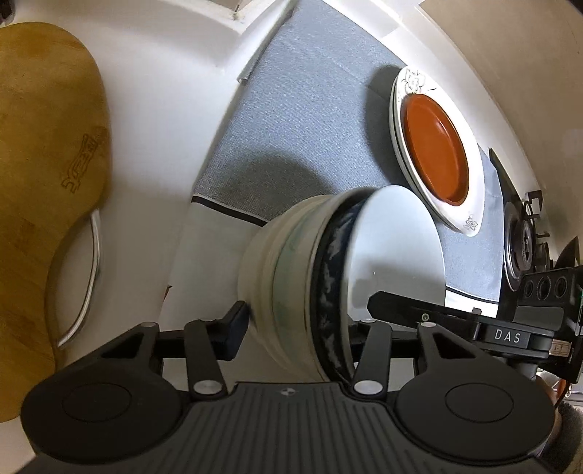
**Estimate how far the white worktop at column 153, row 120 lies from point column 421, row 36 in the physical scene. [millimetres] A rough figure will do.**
I get 495mm.

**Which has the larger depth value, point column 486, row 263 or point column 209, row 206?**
Point column 486, row 263 is the farther one.

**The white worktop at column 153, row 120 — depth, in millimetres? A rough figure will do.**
I'd estimate 164mm.

